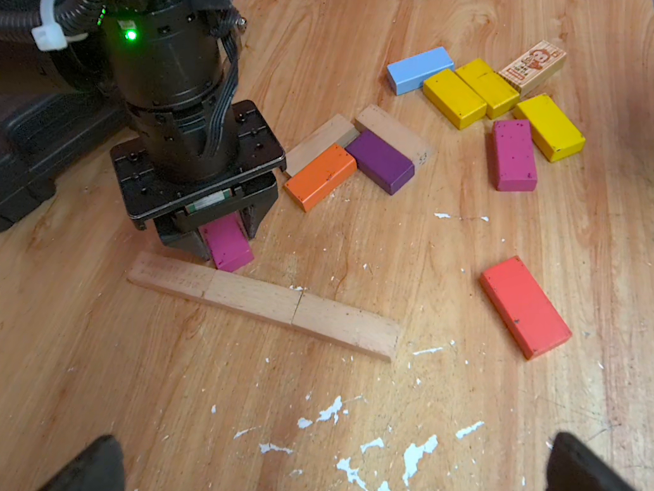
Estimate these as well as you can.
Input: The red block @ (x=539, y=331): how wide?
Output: 3.4 centimeters
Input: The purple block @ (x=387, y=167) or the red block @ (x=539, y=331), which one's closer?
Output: The red block
